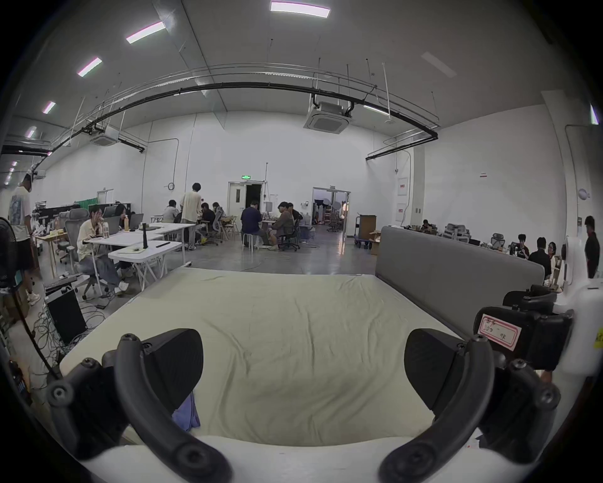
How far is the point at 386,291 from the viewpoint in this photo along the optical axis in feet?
4.37

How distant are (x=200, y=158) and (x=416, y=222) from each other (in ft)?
31.94

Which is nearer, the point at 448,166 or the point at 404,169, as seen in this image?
the point at 448,166

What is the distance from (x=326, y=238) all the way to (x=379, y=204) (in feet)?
10.60

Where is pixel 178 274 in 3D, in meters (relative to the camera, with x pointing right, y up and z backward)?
(-1.077, -0.282, -1.308)

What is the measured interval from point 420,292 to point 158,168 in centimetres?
938.0

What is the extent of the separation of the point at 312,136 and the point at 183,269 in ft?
24.14

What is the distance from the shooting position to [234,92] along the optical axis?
4604 millimetres

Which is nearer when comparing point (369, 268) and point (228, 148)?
point (369, 268)

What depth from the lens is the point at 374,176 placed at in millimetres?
7567

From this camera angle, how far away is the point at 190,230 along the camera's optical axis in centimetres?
376.0

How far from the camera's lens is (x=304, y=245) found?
5612 mm

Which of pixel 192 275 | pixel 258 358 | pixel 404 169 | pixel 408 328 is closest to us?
pixel 258 358

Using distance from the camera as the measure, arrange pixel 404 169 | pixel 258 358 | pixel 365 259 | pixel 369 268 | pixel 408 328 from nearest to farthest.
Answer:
pixel 258 358
pixel 408 328
pixel 369 268
pixel 365 259
pixel 404 169

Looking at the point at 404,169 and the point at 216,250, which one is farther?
the point at 404,169

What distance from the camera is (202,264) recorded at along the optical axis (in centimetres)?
298.7

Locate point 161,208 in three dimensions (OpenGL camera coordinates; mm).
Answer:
(-6146, 1493, -6229)

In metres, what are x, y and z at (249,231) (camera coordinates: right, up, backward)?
(-1.243, 0.249, -4.169)

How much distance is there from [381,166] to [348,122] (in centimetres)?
481.9

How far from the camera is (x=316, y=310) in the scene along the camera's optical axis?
1032 mm

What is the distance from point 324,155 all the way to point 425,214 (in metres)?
5.18

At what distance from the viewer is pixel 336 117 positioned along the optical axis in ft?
11.19

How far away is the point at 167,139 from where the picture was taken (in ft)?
18.55
